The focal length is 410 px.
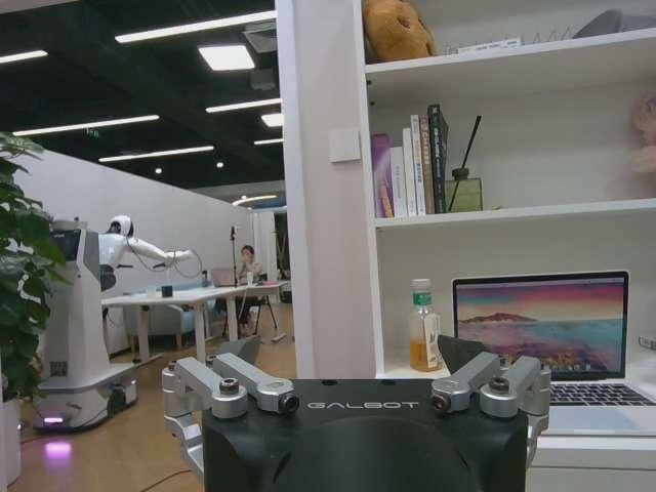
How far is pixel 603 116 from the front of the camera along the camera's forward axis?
3.419ft

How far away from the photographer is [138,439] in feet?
7.73

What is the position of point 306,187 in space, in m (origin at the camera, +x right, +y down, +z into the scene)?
(-0.061, -0.186, 1.177)

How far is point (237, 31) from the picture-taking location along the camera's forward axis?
481.0 centimetres

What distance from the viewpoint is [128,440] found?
234.9 cm

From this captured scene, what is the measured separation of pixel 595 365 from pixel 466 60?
66.0cm

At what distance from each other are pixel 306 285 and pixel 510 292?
0.58 meters

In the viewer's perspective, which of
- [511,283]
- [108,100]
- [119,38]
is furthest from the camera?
[108,100]

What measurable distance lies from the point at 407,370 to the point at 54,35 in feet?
16.53

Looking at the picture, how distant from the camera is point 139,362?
3960 millimetres

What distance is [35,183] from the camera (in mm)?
3548

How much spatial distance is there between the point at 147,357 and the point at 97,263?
1649 mm

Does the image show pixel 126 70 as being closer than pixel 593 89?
No

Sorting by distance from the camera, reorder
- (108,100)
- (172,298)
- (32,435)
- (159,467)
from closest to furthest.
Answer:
(159,467) < (32,435) < (172,298) < (108,100)

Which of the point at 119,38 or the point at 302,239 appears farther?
the point at 119,38

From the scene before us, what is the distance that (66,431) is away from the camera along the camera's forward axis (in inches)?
98.02

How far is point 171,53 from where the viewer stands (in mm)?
5283

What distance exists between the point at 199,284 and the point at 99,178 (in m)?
1.59

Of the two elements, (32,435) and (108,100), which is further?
(108,100)

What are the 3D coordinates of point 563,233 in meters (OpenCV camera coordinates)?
(0.617, -0.048, 1.057)

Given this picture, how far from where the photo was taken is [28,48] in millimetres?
4684

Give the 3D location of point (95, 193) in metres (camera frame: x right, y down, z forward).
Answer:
(-2.406, -0.603, 4.180)

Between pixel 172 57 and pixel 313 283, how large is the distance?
536.9 cm
